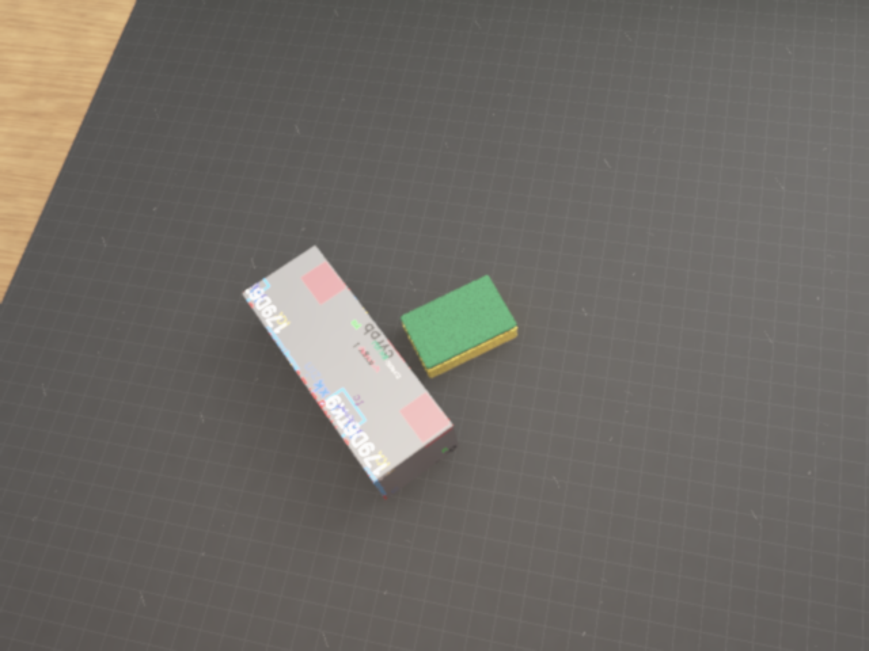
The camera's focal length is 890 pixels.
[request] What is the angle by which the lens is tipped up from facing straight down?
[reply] 25 deg
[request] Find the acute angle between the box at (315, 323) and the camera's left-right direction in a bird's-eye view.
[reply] 55 deg
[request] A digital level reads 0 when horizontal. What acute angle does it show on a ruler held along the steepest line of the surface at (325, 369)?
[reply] 0 deg
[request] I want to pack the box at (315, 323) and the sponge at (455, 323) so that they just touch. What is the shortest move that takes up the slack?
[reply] 1.9 centimetres
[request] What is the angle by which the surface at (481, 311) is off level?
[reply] 0 deg
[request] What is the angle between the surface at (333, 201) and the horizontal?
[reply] 0 deg
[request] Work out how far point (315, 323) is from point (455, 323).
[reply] 14.3 centimetres
